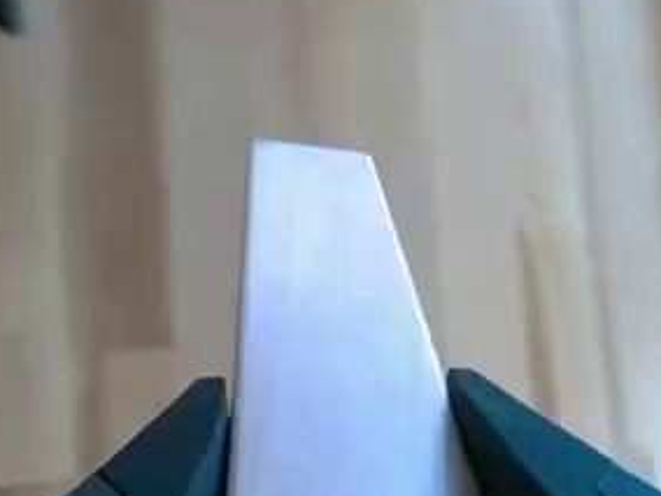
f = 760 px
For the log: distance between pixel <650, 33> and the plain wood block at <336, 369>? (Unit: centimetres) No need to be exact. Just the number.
42
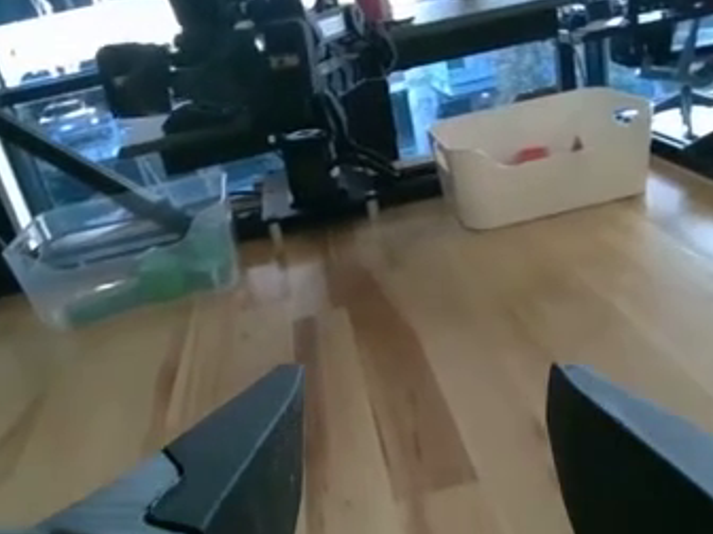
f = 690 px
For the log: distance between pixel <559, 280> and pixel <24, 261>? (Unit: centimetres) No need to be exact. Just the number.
44
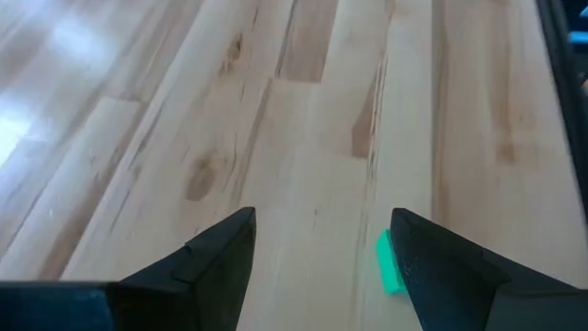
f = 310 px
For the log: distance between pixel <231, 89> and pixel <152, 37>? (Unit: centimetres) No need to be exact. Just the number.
10
